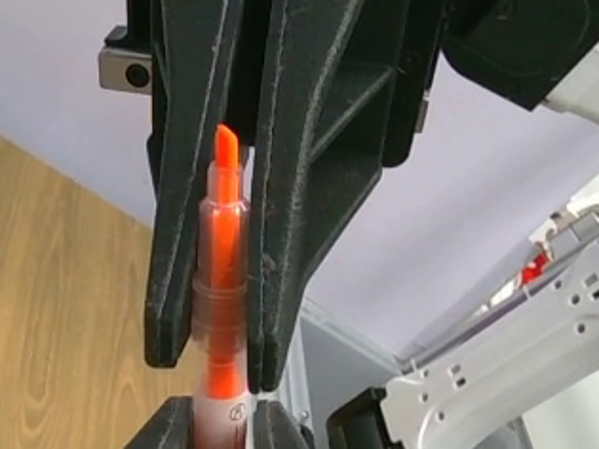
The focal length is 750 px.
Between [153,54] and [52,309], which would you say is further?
[52,309]

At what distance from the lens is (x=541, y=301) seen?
19.07 inches

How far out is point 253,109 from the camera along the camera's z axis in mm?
129

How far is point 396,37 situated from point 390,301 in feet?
2.472

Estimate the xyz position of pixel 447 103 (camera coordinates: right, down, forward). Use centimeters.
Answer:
(14.1, -11.3, 74.6)

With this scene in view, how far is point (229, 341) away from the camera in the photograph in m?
0.116

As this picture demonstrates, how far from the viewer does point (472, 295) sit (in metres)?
0.908

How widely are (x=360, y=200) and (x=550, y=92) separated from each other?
0.154 meters

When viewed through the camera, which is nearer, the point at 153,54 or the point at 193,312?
the point at 193,312

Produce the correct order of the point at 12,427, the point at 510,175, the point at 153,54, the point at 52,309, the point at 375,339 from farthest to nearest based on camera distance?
the point at 375,339, the point at 510,175, the point at 52,309, the point at 12,427, the point at 153,54

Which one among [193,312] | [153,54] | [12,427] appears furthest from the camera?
[12,427]

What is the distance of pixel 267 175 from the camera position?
0.387 feet

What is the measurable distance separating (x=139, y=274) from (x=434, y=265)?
362 mm

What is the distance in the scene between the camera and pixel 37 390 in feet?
1.628

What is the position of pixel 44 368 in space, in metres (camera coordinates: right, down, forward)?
(-0.182, 0.102, 0.513)

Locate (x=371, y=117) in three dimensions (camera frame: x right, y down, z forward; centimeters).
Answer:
(1.5, -2.3, 16.7)

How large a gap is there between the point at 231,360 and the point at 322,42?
0.172 feet

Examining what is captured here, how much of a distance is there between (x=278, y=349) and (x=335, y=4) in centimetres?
5.5

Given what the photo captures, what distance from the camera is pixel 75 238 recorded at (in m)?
0.630

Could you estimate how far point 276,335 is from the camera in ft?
0.375

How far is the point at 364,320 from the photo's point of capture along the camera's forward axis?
0.904 m

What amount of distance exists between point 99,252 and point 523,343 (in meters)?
0.361

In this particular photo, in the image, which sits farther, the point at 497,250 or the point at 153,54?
the point at 497,250
